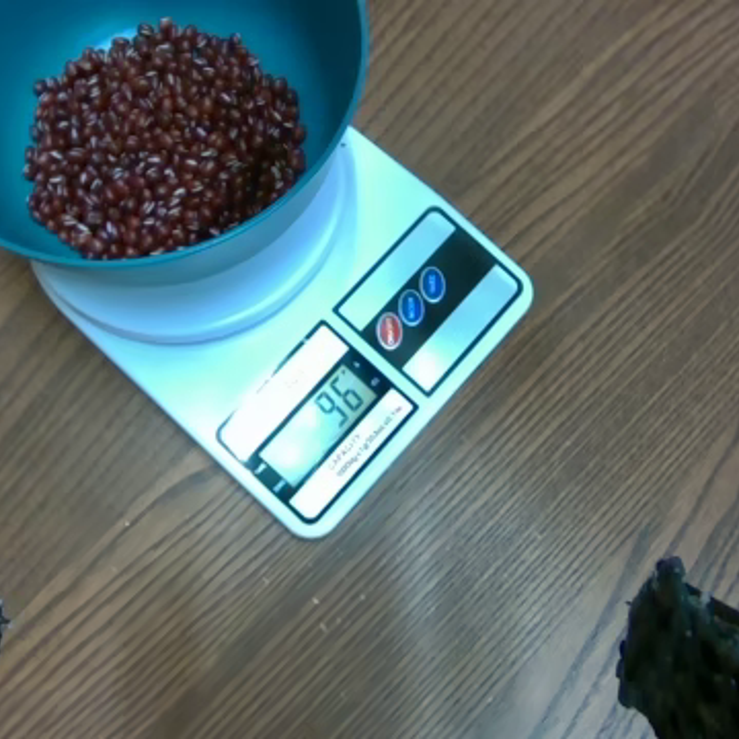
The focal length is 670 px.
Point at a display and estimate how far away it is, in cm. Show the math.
Position in the image: (327, 413)
Opposite edges: (275, 471), (360, 379)
Size in the image = √((360 − 275)² + (471 − 379)²) = 125 px
Physical size ≈ 5.2 cm
Distance = focal length × physical size ÷ size in the image = 670 × 5.2 ÷ 125 = 27.9 cm
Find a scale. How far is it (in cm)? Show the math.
Position in the image: (304, 356)
Opposite edges: (168, 412), (401, 169)
Size in the image = √((401 − 168)² + (412 − 169)²) = 337 px
Physical size ≈ 14.9 cm
Distance = focal length × physical size ÷ size in the image = 670 × 14.9 ÷ 337 = 29.6 cm
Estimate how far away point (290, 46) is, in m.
0.29
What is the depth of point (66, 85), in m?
0.29
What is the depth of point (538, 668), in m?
0.27
